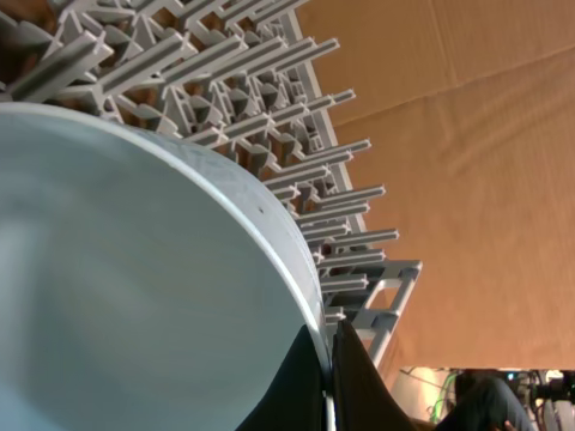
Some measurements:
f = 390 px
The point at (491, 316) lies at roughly 53.4 cm from the camera.
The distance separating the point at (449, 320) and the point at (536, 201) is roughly 22.1 cm.
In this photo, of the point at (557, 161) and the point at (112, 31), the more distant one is the point at (557, 161).
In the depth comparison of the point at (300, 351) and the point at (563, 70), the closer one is the point at (300, 351).
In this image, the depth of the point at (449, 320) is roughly 57.2 cm.
